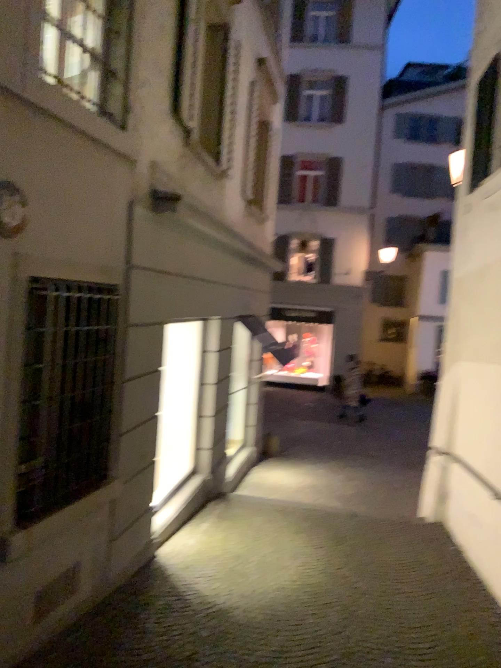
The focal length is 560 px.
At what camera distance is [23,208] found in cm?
290

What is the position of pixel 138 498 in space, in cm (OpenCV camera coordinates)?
(-95, 147, 475)

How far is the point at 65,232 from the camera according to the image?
3.33 metres

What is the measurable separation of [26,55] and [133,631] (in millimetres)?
3533

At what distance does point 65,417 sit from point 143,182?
73.8 inches

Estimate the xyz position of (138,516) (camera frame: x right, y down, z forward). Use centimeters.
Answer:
(-95, 163, 476)

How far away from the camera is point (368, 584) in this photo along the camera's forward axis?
15.6 feet

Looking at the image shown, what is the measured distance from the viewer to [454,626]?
13.7 ft

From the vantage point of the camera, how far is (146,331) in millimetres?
4668

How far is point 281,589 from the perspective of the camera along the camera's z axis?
14.9 ft

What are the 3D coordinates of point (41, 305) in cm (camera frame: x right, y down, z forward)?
(-116, -12, 310)

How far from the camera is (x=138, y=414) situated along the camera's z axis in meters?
4.66

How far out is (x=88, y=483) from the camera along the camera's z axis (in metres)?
3.83

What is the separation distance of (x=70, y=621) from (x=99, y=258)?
2.44m

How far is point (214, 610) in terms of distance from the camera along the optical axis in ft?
13.5

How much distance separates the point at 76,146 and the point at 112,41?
40.5 inches
